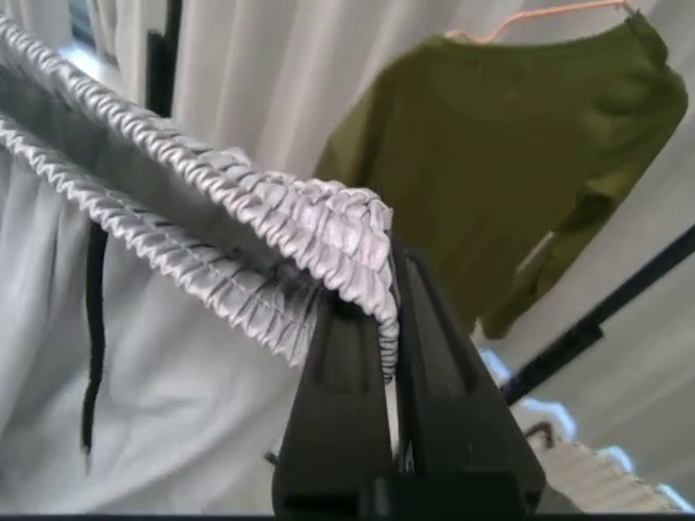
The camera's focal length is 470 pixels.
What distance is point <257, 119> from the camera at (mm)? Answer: Around 1450 mm.
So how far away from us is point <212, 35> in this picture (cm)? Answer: Around 136.3 cm.
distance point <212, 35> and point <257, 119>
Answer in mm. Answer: Around 268 mm.
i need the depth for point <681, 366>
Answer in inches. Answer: Around 43.7 in.
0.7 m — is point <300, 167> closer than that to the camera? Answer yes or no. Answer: No.
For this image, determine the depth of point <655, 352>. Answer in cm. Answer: Around 114.7 cm.
